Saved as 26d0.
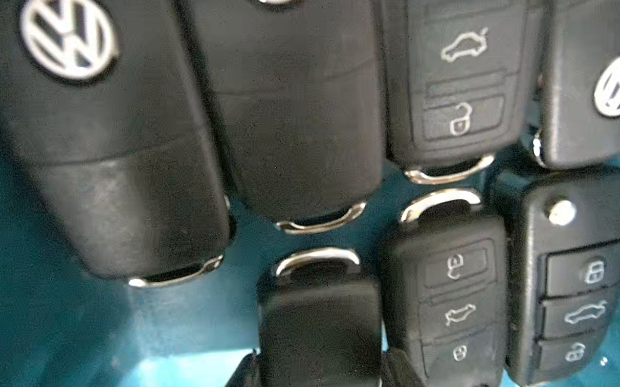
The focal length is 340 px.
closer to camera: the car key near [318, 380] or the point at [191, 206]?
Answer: the point at [191, 206]
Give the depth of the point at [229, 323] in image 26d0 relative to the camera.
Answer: 0.100 meters
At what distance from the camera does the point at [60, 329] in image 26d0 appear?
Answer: 0.080 meters
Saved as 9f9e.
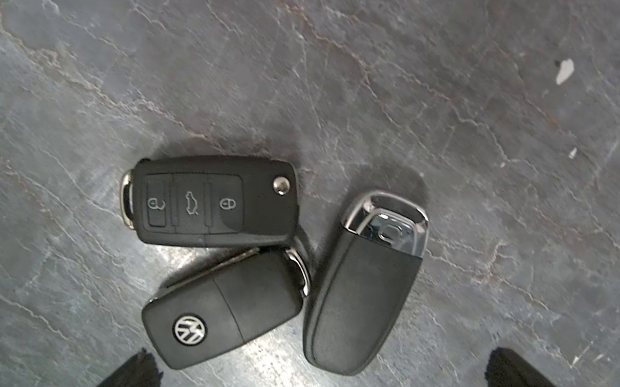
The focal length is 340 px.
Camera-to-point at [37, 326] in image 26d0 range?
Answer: 0.074 meters
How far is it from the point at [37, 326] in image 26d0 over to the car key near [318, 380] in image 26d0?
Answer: 0.063 meters
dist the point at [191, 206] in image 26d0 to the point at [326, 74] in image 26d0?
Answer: 0.034 meters
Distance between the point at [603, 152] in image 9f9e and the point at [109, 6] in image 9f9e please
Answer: 0.216 meters
